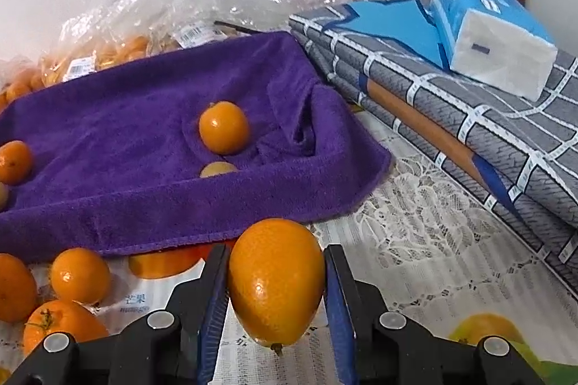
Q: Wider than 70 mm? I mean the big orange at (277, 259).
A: no
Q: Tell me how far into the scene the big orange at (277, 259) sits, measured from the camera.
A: about 104 mm
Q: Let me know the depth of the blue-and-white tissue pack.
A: about 210 mm
